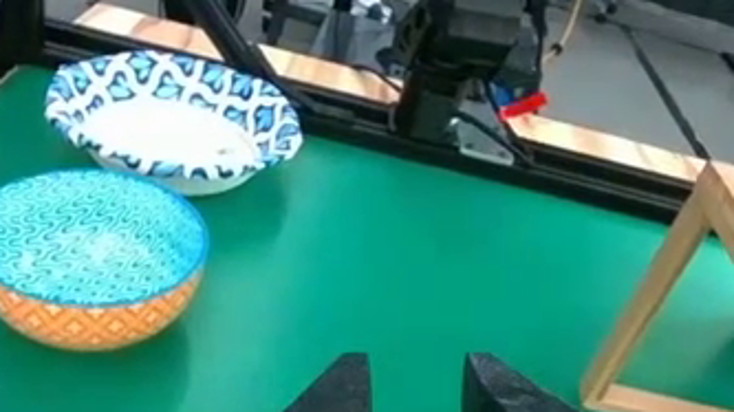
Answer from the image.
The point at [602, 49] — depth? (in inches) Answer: Maybe 172.0 inches.
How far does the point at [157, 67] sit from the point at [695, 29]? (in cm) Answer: Roughly 523.8 centimeters.
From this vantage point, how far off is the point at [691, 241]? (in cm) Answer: The camera is 37.1 centimeters from the point at [691, 241].
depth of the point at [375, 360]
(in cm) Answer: Estimated at 43.0 centimeters.
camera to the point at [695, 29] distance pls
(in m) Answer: Roughly 5.103 meters from the viewpoint.
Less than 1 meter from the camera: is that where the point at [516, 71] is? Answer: Yep
